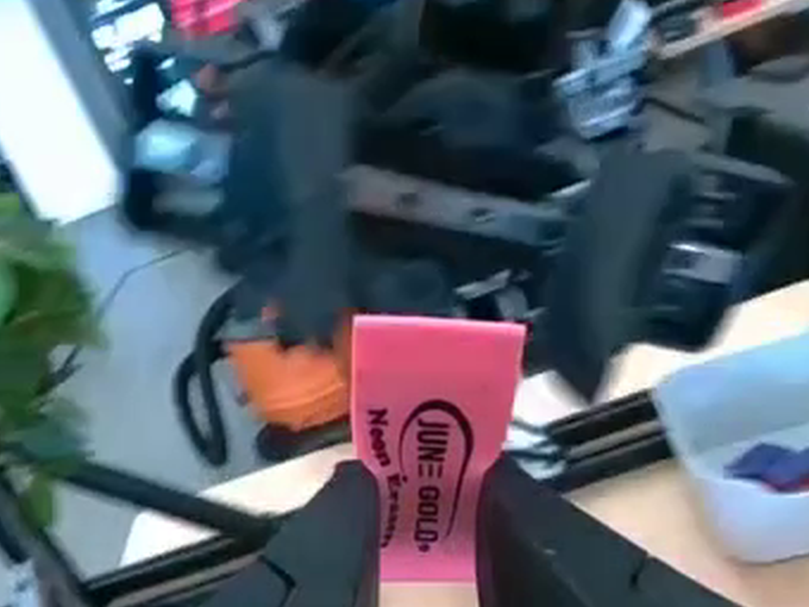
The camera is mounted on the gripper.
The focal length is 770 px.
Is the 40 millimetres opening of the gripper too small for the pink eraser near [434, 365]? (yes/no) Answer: no
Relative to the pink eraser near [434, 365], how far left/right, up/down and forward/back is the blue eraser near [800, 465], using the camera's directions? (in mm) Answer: right 315 millimetres, then down 76 millimetres, then forward 453 millimetres
